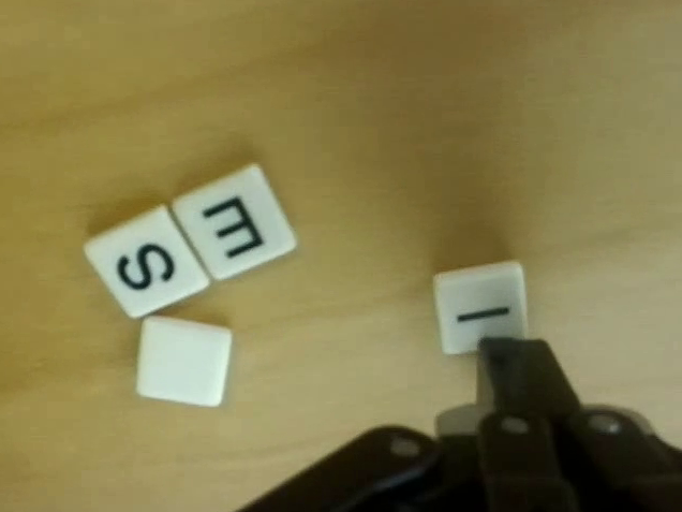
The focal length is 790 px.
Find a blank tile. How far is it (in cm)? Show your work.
Location: (184, 362)
Opposite edges: (139, 354), (229, 369)
Size in pixels = sqrt((229 - 139)**2 + (369 - 354)**2) = 91 px
Actual size ~ 1.9 cm
Distance from the camera = focal length * actual size / size in pixels = 790 * 1.9 / 91 = 16.5 cm
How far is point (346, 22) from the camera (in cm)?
14.1
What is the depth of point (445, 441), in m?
0.132
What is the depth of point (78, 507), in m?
0.195
